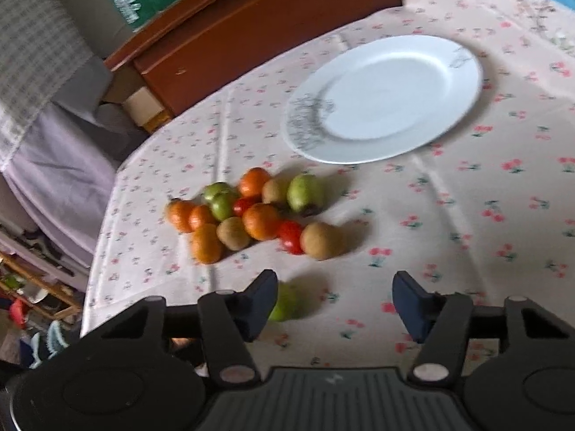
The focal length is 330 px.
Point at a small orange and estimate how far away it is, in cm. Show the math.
Position in the image: (262, 219)
Edge pixels: (256, 203), (268, 239)
Span in pixels = sqrt((268 - 256)^2 + (239 - 203)^2) = 38 px
Real span ≈ 3.0 cm
Distance = focal length * real span / span in pixels = 330 * 3.0 / 38 = 26.1 cm
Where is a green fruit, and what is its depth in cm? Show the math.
Position in the image: (304, 195)
Edge pixels: (305, 174), (305, 215)
Span in pixels = 215 - 174 = 41 px
Real span ≈ 3.2 cm
Distance = focal length * real span / span in pixels = 330 * 3.2 / 41 = 25.8 cm
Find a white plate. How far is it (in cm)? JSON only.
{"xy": [383, 99], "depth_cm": 31.5}
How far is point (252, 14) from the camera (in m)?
0.416
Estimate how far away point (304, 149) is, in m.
0.297
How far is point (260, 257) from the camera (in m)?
0.258
